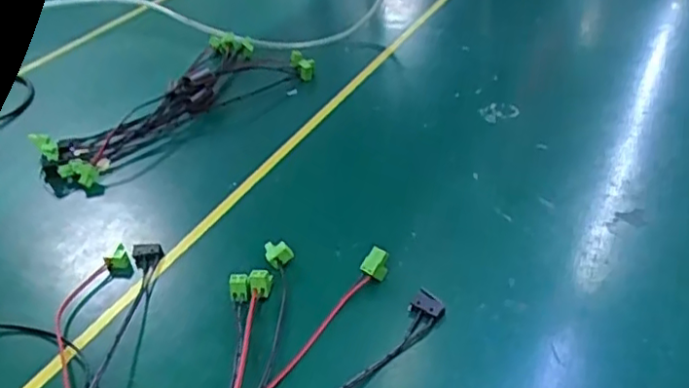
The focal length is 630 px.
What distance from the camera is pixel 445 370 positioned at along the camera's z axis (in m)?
0.349

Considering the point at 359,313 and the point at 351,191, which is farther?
the point at 351,191

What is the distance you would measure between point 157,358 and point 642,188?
1.171 feet

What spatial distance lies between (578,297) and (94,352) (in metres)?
0.299

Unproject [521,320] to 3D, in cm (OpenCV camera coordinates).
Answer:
(10.5, 7.5, 37.1)

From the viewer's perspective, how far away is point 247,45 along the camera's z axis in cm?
74.1

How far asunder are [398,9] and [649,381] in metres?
0.700

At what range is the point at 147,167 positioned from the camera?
58.0 cm

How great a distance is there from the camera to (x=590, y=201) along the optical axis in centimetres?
45.9

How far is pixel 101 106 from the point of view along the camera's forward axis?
957mm

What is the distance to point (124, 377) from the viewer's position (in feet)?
1.220

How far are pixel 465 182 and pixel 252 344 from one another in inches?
8.66

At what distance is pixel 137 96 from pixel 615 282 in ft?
2.458

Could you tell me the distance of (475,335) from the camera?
1.205ft

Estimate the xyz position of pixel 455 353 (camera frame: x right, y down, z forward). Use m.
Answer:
(0.063, 0.091, 0.357)

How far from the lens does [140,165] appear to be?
582mm

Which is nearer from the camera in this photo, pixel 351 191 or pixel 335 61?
pixel 351 191

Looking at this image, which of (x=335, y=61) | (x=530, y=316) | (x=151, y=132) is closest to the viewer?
(x=530, y=316)

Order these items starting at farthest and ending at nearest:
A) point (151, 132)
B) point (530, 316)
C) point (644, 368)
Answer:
point (151, 132) → point (530, 316) → point (644, 368)

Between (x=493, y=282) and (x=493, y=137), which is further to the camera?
(x=493, y=137)

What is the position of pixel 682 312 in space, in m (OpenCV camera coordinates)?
(0.195, 0.068, 0.362)

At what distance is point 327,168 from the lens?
0.530 m

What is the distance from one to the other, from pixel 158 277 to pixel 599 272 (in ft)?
0.976
